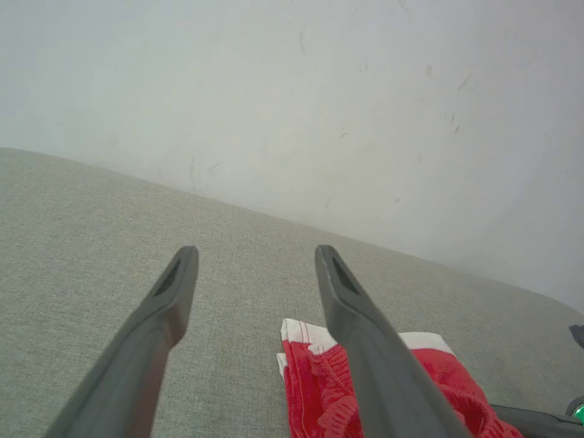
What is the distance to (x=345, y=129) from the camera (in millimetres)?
513

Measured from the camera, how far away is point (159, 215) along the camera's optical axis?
33.3 cm

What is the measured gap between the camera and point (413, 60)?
1.511 ft

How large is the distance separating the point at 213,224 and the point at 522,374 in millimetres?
363

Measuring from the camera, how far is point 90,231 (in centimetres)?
26.9

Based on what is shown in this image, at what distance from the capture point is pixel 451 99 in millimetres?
498

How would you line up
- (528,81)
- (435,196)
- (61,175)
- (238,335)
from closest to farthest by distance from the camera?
1. (238,335)
2. (61,175)
3. (528,81)
4. (435,196)

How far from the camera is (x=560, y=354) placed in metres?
0.38

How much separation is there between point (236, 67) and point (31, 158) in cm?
31.3

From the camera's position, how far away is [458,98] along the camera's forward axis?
19.60 inches

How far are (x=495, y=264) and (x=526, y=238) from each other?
0.278ft

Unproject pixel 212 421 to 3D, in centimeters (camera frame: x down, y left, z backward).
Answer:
(12.2, 4.8, -17.7)

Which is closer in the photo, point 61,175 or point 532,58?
point 61,175

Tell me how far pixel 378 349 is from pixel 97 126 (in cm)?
56.8

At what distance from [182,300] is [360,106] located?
481 mm

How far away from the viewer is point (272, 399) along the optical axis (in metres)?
0.20

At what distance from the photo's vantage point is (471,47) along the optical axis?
17.98 inches

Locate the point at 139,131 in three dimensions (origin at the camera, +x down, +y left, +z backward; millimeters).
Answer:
(-149, 260, -488)

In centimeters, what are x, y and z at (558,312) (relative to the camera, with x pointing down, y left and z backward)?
(15.0, -42.6, -50.1)

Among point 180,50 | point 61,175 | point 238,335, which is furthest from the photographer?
point 180,50

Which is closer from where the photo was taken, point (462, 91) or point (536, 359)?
point (536, 359)

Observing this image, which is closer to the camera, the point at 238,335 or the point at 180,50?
the point at 238,335

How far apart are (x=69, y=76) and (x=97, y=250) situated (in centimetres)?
35.5
